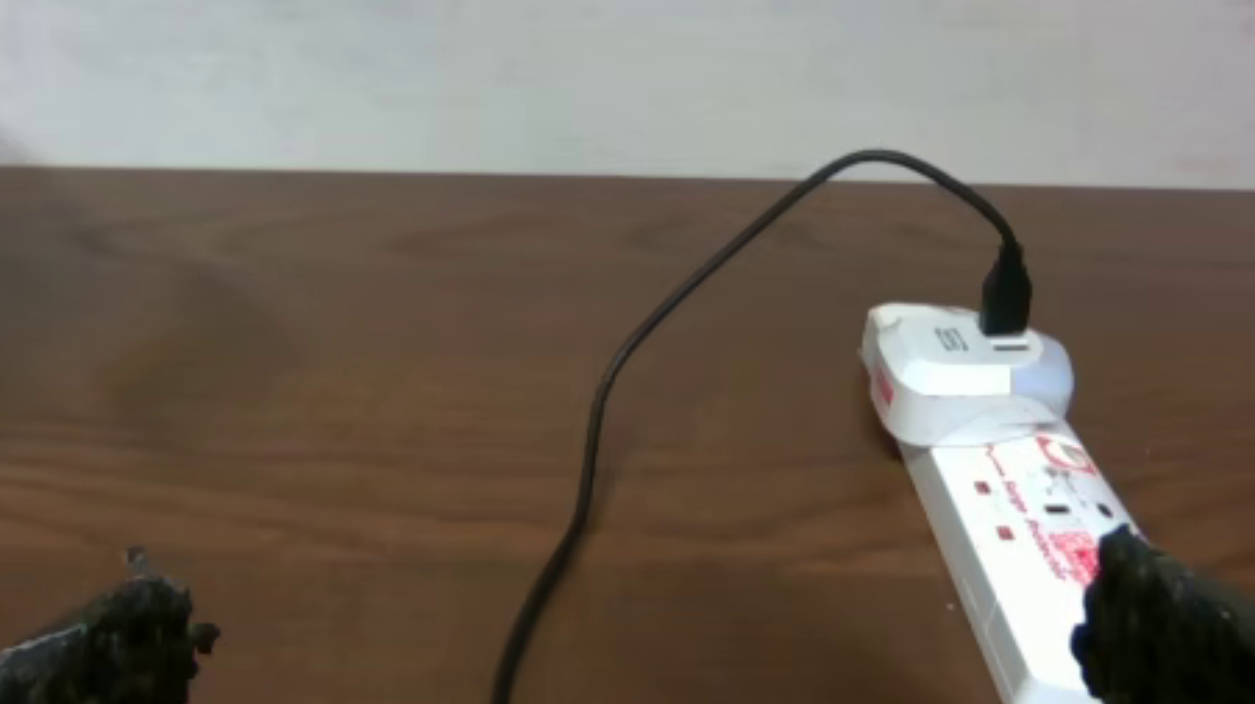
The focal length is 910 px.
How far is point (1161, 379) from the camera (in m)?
0.42
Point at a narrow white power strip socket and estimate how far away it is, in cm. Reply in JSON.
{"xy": [969, 390], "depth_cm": 32.7}
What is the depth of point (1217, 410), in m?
0.40
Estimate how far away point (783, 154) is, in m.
0.60
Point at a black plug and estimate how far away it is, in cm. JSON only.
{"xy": [1008, 290], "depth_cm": 33.2}
